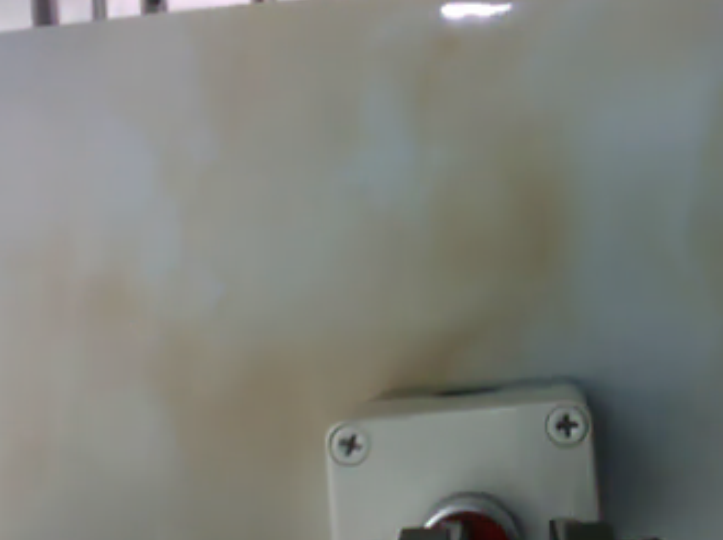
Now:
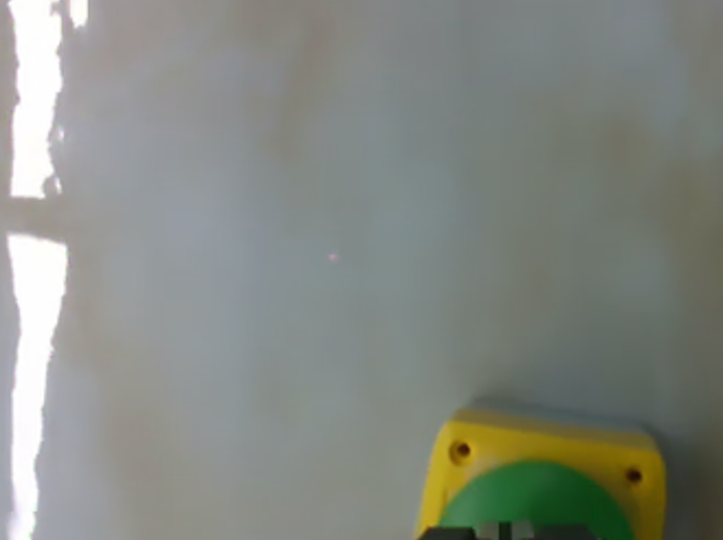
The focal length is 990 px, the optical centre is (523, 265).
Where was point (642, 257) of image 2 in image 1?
[141, 423]
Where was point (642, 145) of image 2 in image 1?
[138, 307]
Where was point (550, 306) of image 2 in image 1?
[47, 477]
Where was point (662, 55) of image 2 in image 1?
[155, 213]
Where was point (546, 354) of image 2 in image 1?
[43, 528]
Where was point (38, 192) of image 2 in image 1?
out of view
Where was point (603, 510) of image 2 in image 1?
out of view
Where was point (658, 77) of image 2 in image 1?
[152, 236]
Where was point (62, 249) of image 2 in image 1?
out of view
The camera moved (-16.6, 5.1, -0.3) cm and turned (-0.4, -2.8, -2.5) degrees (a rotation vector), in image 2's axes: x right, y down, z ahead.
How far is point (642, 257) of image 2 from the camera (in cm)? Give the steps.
In image 1: (141, 423)
Lens distortion: small
Corrected for the turn = (141, 423) rotated by (0.4, 2.8, 2.5) degrees = (190, 398)
Shift in x = 190 − 642 = -452 px
Pixels from centre = 190 − 523 = -333 px
Depth = (focal length × move right − pixels from centre × move ahead) / shift = (990 × (-16.6) − (-333) × (-0.3)) / (-452) = (-16434 − 99.9) / (-452) = -16533.9 / (-452) = 36.6 cm
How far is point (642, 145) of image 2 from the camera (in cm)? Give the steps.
In image 1: (138, 307)
Lens distortion: small
Corrected for the turn = (138, 307) rotated by (0.4, 2.8, 2.5) degrees = (191, 284)
Shift in x = 191 − 642 = -451 px
Pixels from centre = 191 − 523 = -332 px
Depth = (focal length × move right − pixels from centre × move ahead) / shift = (990 × (-16.6) − (-332) × (-0.3)) / (-451) = (-16434 − 99.6) / (-451) = -16533.6 / (-451) = 36.7 cm
